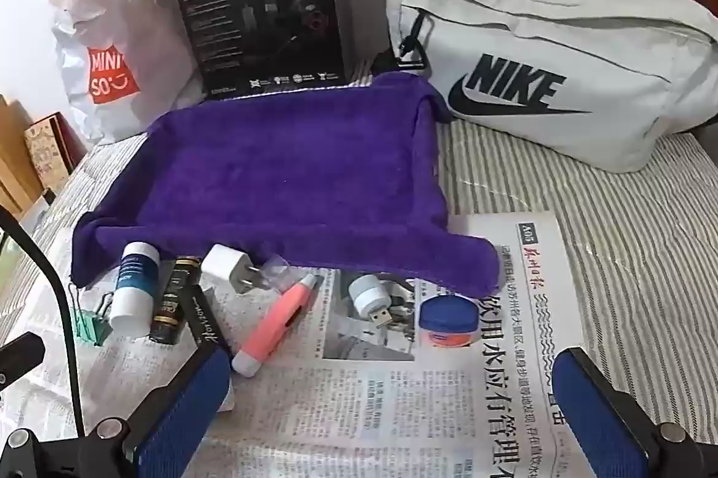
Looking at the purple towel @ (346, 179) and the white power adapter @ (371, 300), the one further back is the purple towel.
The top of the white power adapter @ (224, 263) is 2.6cm above the table.
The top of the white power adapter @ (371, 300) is 1.9cm above the table.
